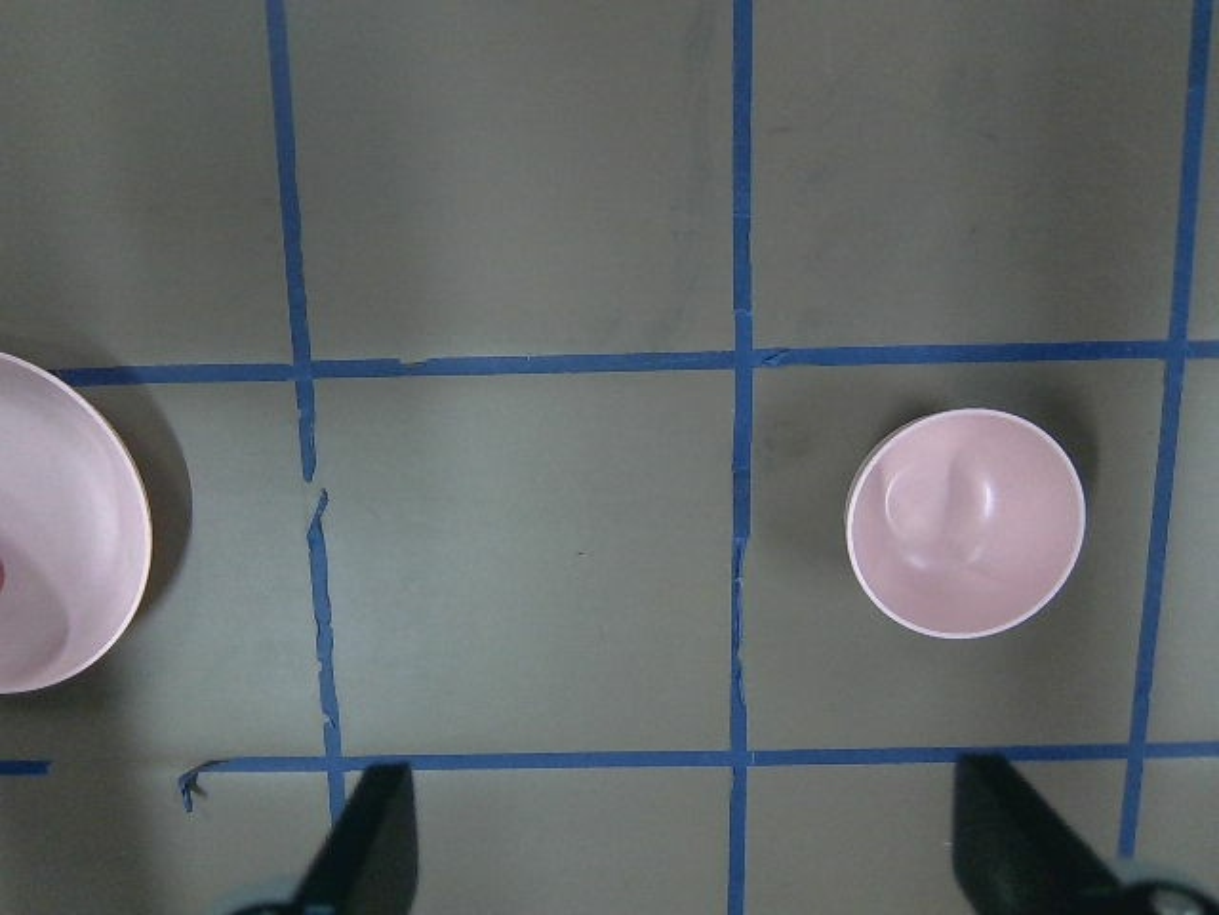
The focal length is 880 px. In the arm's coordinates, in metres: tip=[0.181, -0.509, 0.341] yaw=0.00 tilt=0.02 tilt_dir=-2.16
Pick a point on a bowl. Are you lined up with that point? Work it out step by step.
Bowl: at (966, 500)
Spot straight below the gripper: (645, 490)
Offset right in the image ≈ 0.180 m
Offset up in the image ≈ -0.010 m
Image right, in the arm's axes = (cos(yaw), sin(yaw)) = (cos(0.00), sin(0.00)) = (1.000, 0.000)
Image up, in the arm's axes = (-sin(yaw), cos(yaw)) = (0.000, 1.000)
Move = offset right × image right + offset up × image up = 0.180 × (1.000, 0.000) + (-0.010) × (0.000, 1.000) = (0.180, -0.010) m
Goal = tip + move = (0.181, -0.509) + (0.180, -0.010) = (0.361, -0.519) m
Distance to move = √(0.180² + (-0.010)²) = 0.180 m
Lined up (within 0.02 m)? 0.180 ≥ 0.02, so no
